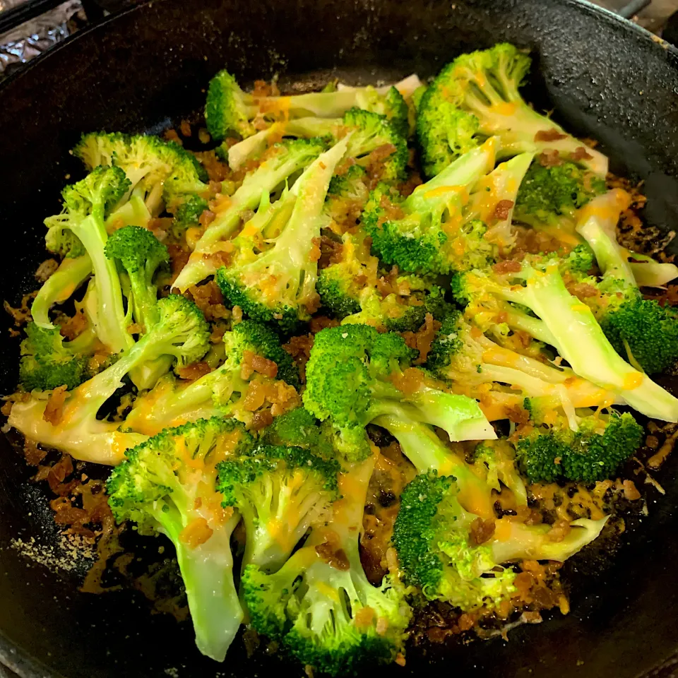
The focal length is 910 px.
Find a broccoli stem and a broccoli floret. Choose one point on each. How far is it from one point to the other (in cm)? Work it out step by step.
Broccoli stem: pixel (207, 583), depth ~ 32.8 cm
Broccoli floret: pixel (188, 518), depth ~ 33.8 cm
Gap in the image plane ~ 2.3 cm
Depth gap = 33.8 - 32.8 = 1.0 cm
Straight-line distance = sqrt(gap in the image plane**2 + depth gap**2) = sqrt(2.3**2 + 1.0**2) = 2.5 cm
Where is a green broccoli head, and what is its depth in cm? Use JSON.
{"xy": [445, 547], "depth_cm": 33.5}
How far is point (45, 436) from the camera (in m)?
0.375
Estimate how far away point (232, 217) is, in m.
0.424
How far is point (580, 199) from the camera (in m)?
0.451
